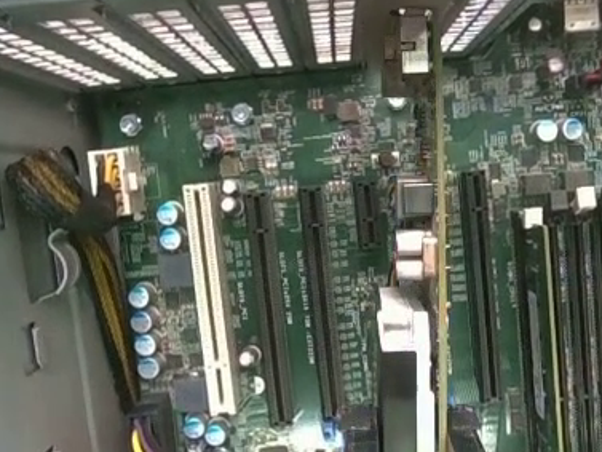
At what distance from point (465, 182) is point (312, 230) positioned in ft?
0.200

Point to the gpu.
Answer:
(411, 352)

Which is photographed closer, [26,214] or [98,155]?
[26,214]

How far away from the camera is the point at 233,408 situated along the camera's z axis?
0.237m

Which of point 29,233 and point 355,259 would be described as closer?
point 29,233

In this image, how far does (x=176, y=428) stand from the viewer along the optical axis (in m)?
0.250

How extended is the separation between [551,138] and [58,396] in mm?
193

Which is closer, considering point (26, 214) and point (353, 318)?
point (26, 214)

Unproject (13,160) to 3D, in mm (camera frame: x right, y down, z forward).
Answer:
(-83, -19, 194)

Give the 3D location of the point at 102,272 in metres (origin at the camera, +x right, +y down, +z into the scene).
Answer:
(-0.069, 0.017, 0.232)

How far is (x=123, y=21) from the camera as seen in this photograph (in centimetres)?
15.4

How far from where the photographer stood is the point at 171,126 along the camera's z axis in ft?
0.805

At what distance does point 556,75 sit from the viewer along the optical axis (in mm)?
232

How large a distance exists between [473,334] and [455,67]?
0.104 meters

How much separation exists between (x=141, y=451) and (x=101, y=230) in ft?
0.271

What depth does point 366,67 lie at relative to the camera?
0.239 m

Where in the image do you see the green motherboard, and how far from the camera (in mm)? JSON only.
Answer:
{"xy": [329, 168], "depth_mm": 242}

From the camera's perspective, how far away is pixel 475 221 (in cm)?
23.5

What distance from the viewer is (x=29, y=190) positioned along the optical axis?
0.179 m
